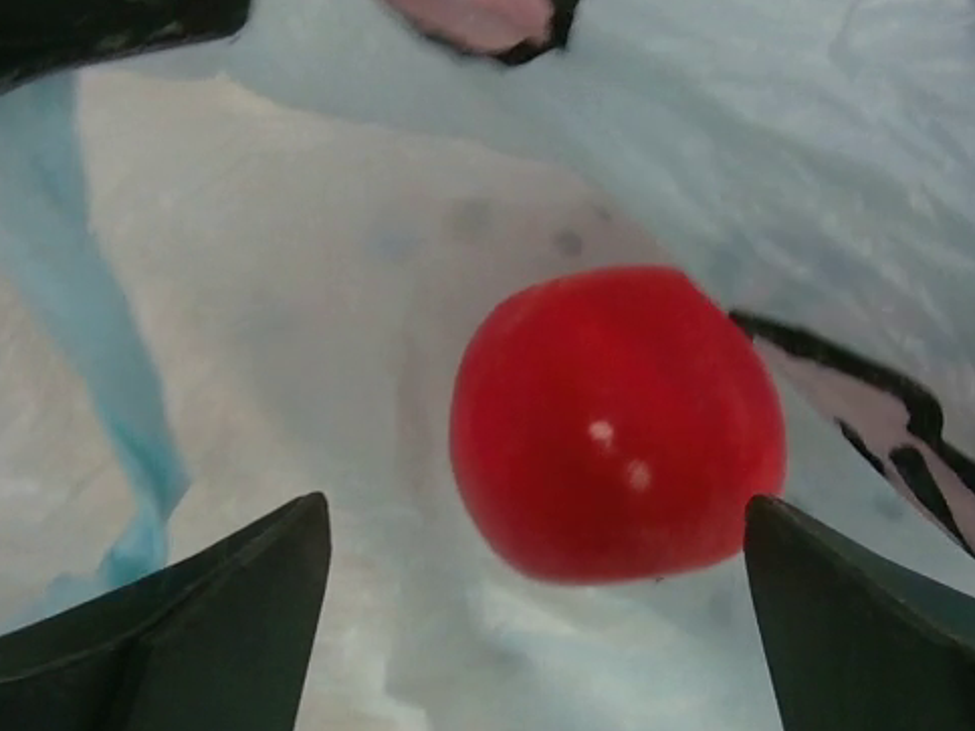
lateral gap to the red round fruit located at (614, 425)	1.6 cm to the right
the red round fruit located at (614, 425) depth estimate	16.4 cm
